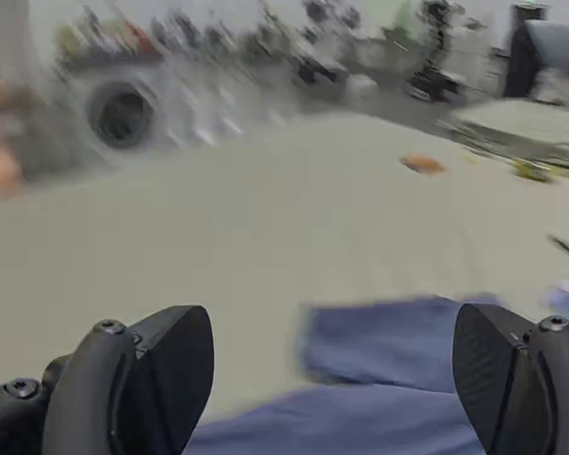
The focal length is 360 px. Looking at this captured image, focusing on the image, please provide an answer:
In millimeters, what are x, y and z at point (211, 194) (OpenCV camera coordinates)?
(-163, -69, 803)

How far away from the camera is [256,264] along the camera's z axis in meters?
0.584

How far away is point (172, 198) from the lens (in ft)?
2.622

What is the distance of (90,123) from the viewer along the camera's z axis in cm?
180.3

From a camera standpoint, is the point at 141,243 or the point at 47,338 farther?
the point at 141,243

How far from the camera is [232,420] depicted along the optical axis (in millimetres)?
347

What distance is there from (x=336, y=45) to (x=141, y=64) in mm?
3983

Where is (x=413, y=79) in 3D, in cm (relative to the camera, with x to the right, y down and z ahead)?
(160.0, -181.5, 401.6)

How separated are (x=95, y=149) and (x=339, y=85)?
402.8 cm

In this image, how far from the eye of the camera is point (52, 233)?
677 mm

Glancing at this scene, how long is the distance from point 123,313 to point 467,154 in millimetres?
927

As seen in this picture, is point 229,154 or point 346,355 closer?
point 346,355

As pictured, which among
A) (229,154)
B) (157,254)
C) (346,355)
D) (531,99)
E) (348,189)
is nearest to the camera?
(346,355)

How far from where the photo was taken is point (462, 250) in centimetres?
56.0

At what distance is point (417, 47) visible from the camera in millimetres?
4687

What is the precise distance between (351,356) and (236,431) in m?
0.151

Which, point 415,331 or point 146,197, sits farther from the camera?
point 146,197

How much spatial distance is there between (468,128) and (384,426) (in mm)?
1663

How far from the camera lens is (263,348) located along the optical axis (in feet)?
1.448

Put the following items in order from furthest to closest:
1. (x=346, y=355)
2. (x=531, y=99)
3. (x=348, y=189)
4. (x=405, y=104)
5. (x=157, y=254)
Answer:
1. (x=405, y=104)
2. (x=531, y=99)
3. (x=348, y=189)
4. (x=157, y=254)
5. (x=346, y=355)

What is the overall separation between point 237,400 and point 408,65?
5753 mm

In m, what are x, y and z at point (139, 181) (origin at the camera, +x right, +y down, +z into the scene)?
(-0.375, -0.104, 0.884)

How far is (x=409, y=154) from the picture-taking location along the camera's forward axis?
947 millimetres
